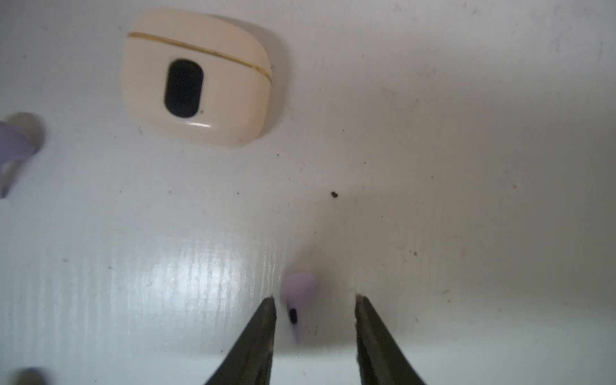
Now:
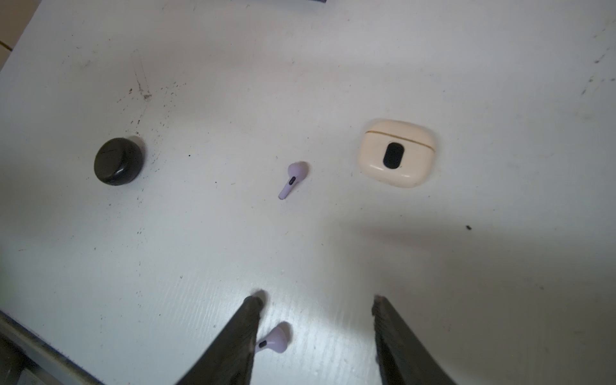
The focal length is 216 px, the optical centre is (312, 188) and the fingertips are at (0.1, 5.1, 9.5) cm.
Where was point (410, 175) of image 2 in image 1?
[226, 123]
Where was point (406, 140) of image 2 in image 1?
[205, 52]
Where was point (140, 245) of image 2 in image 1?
out of view
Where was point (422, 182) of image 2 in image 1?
[264, 132]
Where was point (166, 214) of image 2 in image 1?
out of view
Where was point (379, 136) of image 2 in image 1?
[150, 45]
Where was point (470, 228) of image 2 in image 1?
[336, 195]
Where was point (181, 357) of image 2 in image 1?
out of view
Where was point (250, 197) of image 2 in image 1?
out of view
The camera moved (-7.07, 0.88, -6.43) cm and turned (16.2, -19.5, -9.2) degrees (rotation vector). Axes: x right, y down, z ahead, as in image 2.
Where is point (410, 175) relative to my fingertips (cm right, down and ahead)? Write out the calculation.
Same point in image 1: (226, 123)
Lens distortion: small
Corrected for the turn = (226, 123) rotated by (-16.2, 19.5, 9.2) degrees = (311, 182)
Parallax in x = 311 - 410 = -99 px
Pixels from centre = 311 - 312 = -1 px
Depth = (focal length * move right - pixels from centre * move ahead) / parallax = (216 * (-7.07) - (-1) * (-6.43)) / (-99) = (-1527.12 - 6.43) / (-99) = -1533.55 / (-99) = 15.5 cm
Right of the camera = (x - centre x) * depth / focal length = (410 - 312) * 15.5 / 216 = 7.0 cm
Down from the camera = (y - centre y) * depth / focal length = (175 - 188) * 15.5 / 216 = -0.9 cm
Offset = (right, down, depth) - fingertips = (7.0, -0.9, 15.5) - (0.1, 5.1, 9.5) = (6.9, -6.0, 6.0) cm
Between the fingers? no
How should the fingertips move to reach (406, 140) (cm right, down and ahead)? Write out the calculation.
Same point in image 1: (205, 52)
Lens distortion: small
Corrected for the turn = (205, 52) rotated by (-16.2, 19.5, 9.2) degrees = (307, 126)
Parallax in x = 307 - 406 = -99 px
Pixels from centre = 307 - 312 = -5 px
Depth = (focal length * move right - pixels from centre * move ahead) / parallax = (216 * (-7.07) - (-5) * (-6.43)) / (-99) = (-1527.12 - 32.15) / (-99) = -1559.27 / (-99) = 15.8 cm
Right of the camera ≈ 6.9 cm
Down from the camera ≈ -3.3 cm
Offset = (right, down, depth) - fingertips = (6.9, -3.3, 15.8) - (0.1, 5.1, 9.5) = (6.8, -8.4, 6.3) cm
Between the fingers? no
